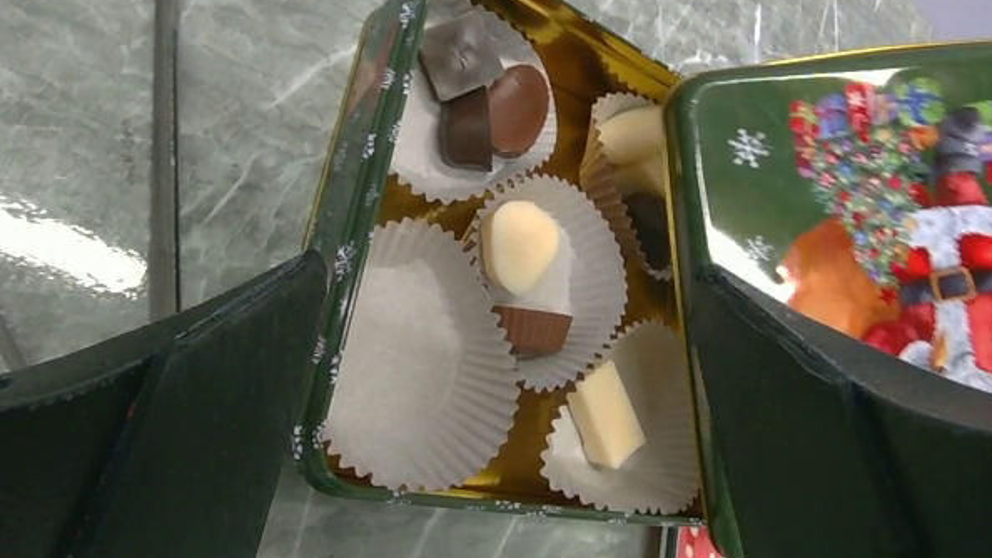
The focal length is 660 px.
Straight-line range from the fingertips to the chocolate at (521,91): 4.7 in.
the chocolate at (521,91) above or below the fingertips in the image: Above.
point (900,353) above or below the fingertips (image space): Below.
